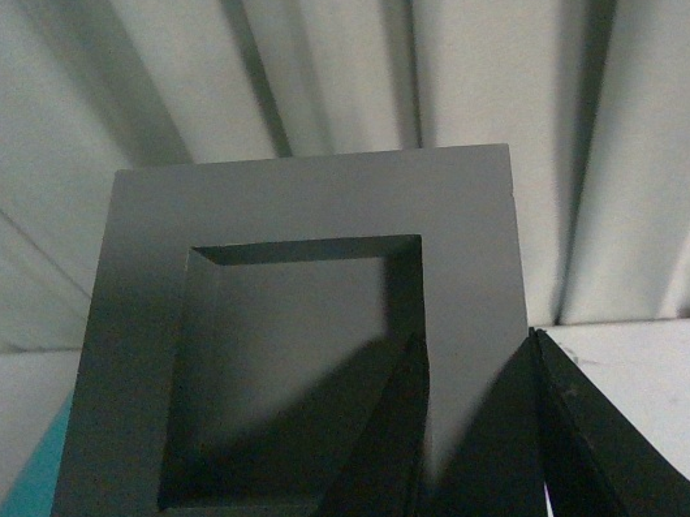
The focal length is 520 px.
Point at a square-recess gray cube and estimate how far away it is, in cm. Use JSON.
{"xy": [264, 291], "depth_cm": 11.4}
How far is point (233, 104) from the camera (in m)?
0.330
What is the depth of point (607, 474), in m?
0.065
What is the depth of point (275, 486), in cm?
9.9
